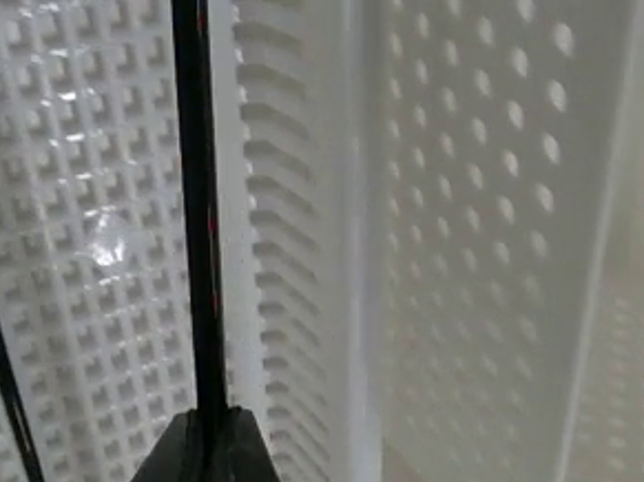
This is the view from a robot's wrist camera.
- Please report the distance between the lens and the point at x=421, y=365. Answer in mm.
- 205 mm.
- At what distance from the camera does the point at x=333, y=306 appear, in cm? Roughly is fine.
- 22 cm.
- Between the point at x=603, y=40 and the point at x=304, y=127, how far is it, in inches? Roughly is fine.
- 3 in.
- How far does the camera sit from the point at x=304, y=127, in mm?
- 204 mm.
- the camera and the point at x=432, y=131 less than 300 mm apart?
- Yes.
